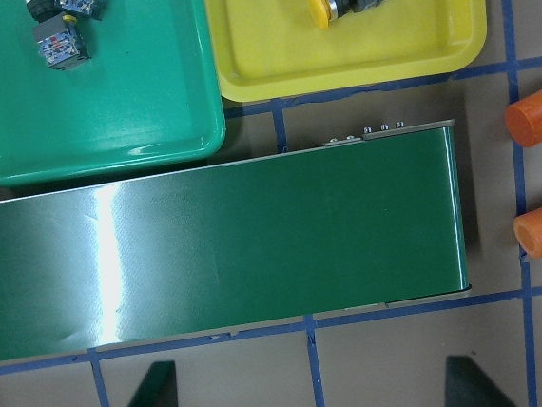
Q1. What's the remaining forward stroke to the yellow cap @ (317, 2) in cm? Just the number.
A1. 26.5

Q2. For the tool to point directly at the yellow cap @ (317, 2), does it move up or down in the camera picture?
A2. up

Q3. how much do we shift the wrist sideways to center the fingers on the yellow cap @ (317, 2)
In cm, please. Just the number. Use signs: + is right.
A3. 2.5

